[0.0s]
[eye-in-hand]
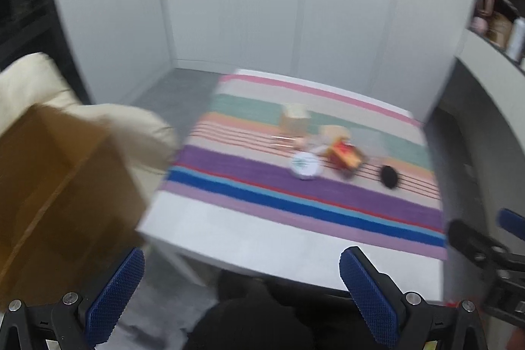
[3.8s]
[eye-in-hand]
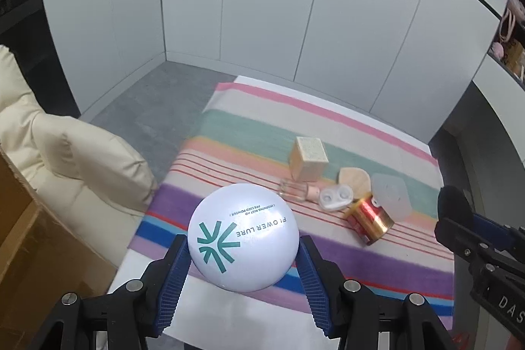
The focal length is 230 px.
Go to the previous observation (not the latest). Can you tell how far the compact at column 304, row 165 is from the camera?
around 406 mm
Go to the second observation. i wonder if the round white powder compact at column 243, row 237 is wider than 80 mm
nope
